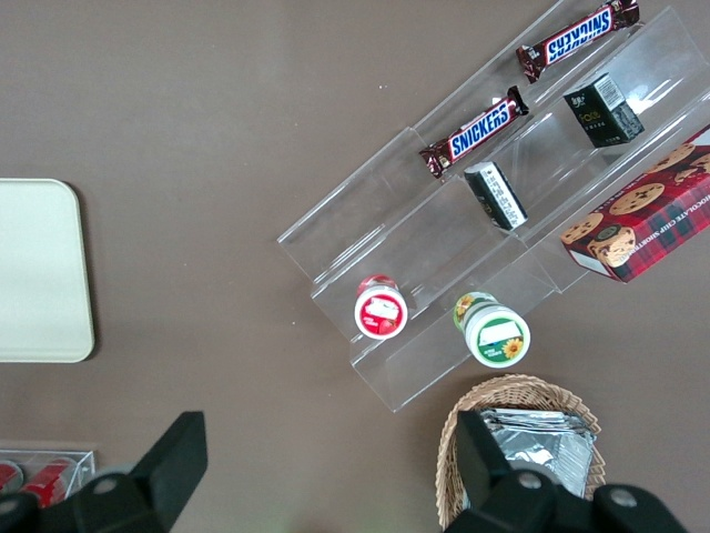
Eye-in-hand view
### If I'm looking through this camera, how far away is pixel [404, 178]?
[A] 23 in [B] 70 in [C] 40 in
A

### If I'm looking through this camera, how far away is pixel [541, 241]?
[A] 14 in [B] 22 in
B

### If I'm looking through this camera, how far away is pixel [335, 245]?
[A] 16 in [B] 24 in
B

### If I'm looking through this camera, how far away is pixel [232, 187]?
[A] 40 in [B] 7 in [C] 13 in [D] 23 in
D

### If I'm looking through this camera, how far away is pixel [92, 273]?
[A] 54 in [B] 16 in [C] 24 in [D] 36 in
C

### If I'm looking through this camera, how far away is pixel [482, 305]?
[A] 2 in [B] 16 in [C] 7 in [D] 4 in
B

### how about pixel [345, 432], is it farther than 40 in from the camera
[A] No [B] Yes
A

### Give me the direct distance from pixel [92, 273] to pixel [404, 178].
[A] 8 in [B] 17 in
B

